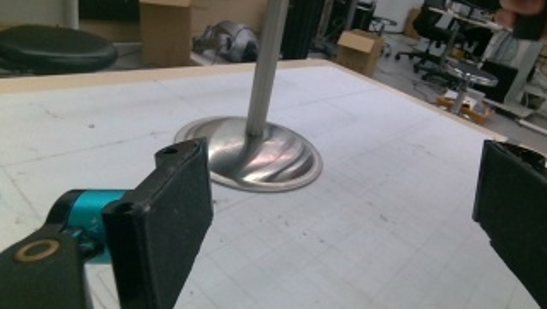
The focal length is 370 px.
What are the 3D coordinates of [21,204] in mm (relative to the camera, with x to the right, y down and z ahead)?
(-167, 33, 263)

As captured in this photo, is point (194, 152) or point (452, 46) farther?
point (452, 46)

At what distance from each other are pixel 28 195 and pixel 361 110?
0.433 metres

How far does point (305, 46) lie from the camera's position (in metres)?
1.575

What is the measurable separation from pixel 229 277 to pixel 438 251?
0.174 metres

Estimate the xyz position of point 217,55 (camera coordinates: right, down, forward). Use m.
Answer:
(-0.388, -0.705, 2.660)

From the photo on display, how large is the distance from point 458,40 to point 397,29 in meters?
0.673

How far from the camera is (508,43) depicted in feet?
10.349

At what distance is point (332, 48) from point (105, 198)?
3671 mm

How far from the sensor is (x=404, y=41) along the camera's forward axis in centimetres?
396.3

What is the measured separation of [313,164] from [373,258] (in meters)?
0.126

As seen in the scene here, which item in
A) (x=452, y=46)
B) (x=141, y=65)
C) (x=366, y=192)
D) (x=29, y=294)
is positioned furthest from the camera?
(x=452, y=46)

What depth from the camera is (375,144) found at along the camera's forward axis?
46.2cm

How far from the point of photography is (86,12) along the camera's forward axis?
7.256 feet

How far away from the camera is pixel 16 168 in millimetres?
294

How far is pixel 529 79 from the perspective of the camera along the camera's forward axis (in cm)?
338.5

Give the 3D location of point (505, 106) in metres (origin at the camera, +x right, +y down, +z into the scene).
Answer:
(2.039, -0.421, 3.071)

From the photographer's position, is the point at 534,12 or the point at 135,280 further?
the point at 534,12

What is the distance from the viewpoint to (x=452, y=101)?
8.859 ft

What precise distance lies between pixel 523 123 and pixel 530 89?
0.578 metres

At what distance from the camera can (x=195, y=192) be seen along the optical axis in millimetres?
87

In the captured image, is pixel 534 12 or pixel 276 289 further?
pixel 534 12

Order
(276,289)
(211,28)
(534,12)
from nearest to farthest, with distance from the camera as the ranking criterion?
(276,289), (534,12), (211,28)
